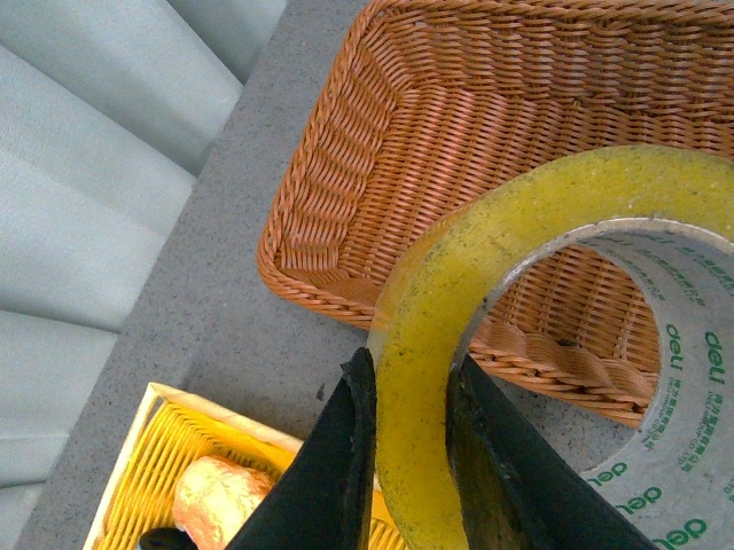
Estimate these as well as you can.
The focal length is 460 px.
distance from camera to the tape at pixel x=539, y=219 ... 90 mm.
line length the spot at x=562, y=203 to the spot at x=627, y=41 ... 268 mm.
the spot at x=715, y=313 depth (from camera) ... 117 mm.
